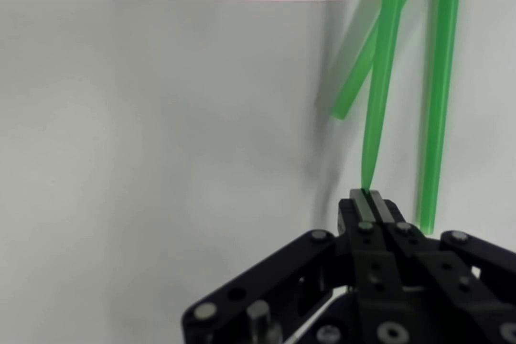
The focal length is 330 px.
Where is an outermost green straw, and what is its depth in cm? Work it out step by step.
Position in the image: (349, 91)
Edge pixels: (335, 117), (377, 35)
Apparent span = sqrt((377 - 335)^2 + (117 - 35)^2) = 92 px
True span: about 4.3 cm
Distance = focal length * true span / apparent span = 330 * 4.3 / 92 = 15.4 cm
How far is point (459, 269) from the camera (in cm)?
9.4
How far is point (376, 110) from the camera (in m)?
0.157
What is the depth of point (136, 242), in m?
0.232
